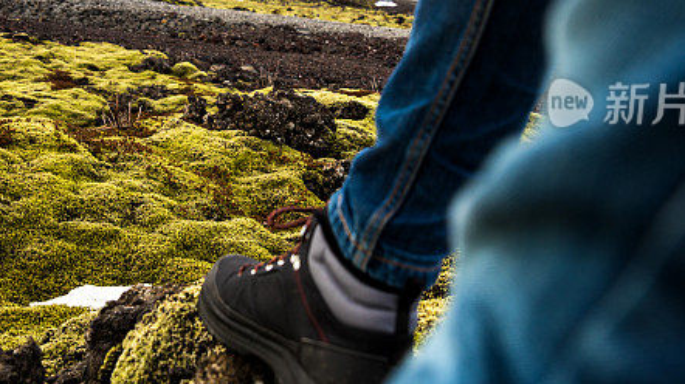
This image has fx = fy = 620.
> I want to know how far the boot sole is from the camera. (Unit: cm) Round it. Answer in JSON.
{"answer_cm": 72}
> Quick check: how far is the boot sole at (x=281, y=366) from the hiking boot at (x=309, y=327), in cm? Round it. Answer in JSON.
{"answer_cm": 7}
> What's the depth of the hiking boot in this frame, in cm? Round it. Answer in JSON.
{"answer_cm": 69}
